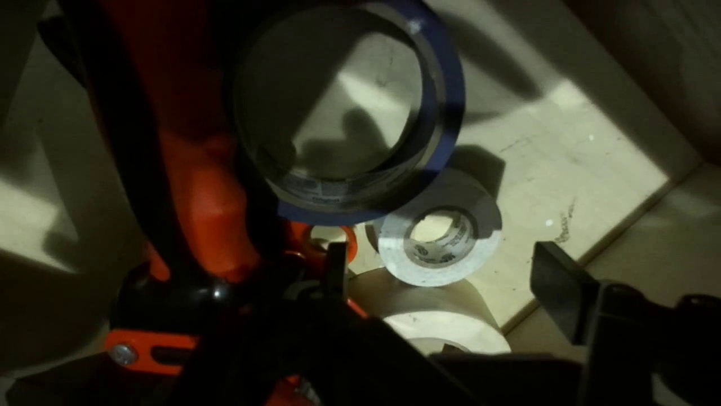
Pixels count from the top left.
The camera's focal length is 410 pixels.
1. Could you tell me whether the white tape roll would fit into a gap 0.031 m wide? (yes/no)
No
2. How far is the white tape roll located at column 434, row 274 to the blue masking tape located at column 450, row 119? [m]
Straight-line distance, the white tape roll to the blue masking tape: 0.081 m.
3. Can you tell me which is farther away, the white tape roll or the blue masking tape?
Of the white tape roll and the blue masking tape, the more remote from the camera is the white tape roll.
